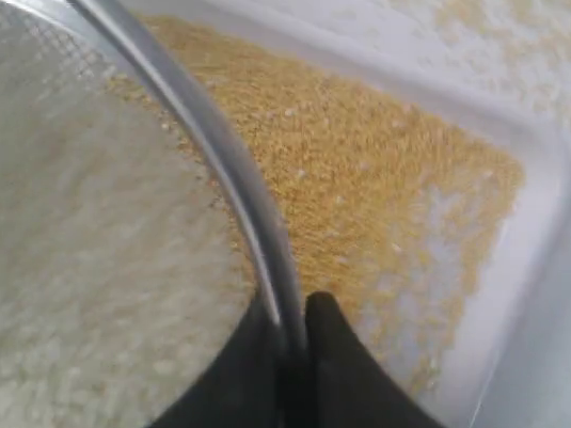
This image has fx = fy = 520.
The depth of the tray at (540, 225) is 7.7 inches.
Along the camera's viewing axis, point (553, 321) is 7.9 inches out.
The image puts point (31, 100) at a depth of 5.3 inches.
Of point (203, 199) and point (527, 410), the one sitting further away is point (527, 410).
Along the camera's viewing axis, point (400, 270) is 8.0 inches out.
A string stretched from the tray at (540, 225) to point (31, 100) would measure 6.8 inches.
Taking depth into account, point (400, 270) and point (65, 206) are 4.9 inches apart.
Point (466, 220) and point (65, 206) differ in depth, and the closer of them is point (65, 206).
